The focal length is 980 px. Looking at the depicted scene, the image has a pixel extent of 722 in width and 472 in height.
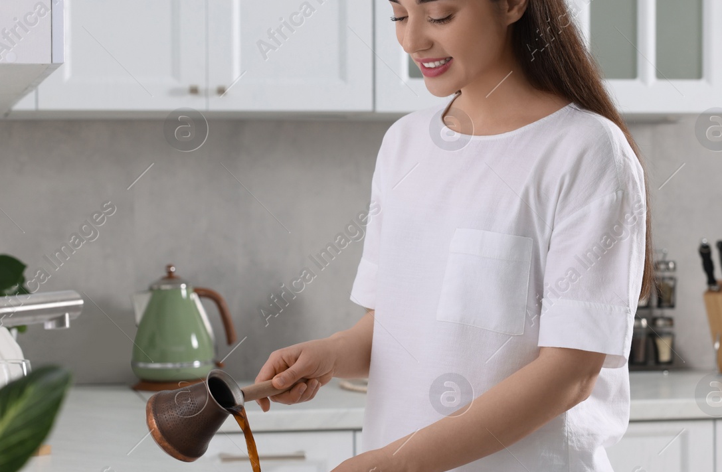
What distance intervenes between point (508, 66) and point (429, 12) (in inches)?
5.0

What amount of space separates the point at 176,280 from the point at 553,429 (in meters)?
1.31

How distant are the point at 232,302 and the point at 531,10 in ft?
4.84

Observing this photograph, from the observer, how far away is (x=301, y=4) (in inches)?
85.2

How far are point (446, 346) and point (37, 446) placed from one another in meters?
0.86

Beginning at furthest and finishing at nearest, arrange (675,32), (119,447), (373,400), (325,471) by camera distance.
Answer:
(675,32)
(325,471)
(119,447)
(373,400)

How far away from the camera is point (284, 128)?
8.32 feet

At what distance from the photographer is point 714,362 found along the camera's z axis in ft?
8.80

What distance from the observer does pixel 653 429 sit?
2108 millimetres

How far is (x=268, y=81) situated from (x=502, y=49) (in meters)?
1.02

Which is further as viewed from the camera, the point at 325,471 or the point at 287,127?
the point at 287,127

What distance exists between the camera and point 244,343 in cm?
249

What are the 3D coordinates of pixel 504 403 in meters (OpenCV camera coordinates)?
(0.16, 0.18, 1.08)

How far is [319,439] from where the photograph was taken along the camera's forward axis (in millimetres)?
2007

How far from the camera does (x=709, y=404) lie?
2133 millimetres

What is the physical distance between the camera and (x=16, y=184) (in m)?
2.38

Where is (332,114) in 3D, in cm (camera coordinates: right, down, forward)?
(-7, -28, 228)

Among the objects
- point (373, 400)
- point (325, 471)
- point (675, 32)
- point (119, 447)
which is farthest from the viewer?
point (675, 32)

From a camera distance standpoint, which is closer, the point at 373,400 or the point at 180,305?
the point at 373,400

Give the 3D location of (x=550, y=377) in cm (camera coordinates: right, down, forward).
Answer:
(21, 16, 109)

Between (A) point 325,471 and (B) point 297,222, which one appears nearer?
(A) point 325,471

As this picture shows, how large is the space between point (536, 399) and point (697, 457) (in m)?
1.20

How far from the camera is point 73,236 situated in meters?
2.41
